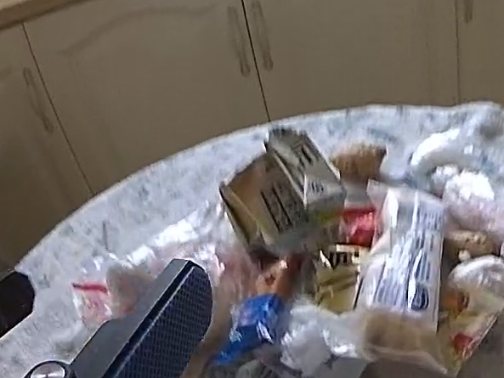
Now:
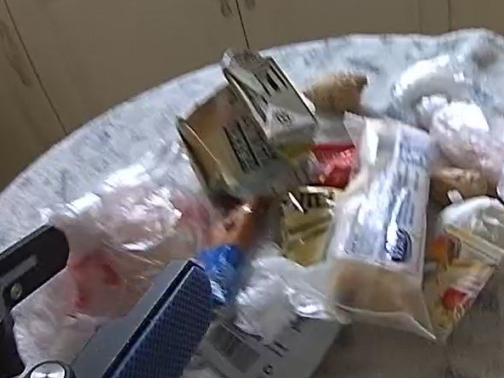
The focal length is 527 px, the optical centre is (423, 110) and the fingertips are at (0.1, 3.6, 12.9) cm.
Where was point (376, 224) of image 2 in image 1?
[399, 279]
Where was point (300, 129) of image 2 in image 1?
[331, 197]
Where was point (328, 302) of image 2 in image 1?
[358, 343]
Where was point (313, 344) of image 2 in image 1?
out of view
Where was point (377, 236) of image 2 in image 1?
[400, 289]
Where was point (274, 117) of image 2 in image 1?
[309, 187]
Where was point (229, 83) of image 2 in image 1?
[268, 154]
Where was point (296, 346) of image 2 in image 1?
out of view
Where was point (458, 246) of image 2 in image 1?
[467, 298]
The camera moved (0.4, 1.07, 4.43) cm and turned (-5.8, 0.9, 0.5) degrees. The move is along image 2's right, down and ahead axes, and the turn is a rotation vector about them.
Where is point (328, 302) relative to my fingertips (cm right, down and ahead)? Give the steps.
In image 1: (358, 343)
Lens distortion: significant, but it mostly cancels in the depth
With the camera's turn undone = (358, 343) rotated by (5.8, -0.9, -0.5) degrees = (354, 283)
Parallax in x = 354 - 328 = 26 px
Pixels from centre = 354 - 423 = -69 px
Depth = (focal length * move right - pixels from centre * move ahead) / parallax = (527 * 0.4 - (-69) * 4.43) / 26 = (210.8 - (-305.67)) / 26 = 516.47 / 26 = 19.9 cm
Right of the camera: about -3.8 cm
Down from the camera: about 7.7 cm
Offset = (right, down, depth) - fingertips = (-3.8, 7.7, 19.9) - (0.1, 3.6, 12.9) = (-3.9, 4.1, 7.0) cm
Between the fingers? no
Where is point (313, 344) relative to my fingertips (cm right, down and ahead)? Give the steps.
In image 1: out of view, so can't triangulate
Estimated depth: about 21.0 cm
Right of the camera: about -4.8 cm
Down from the camera: about 10.2 cm
Offset = (right, down, depth) - fingertips = (-4.8, 10.2, 21.0) - (0.1, 3.6, 12.9) = (-4.9, 6.6, 8.1) cm
Between the fingers? no
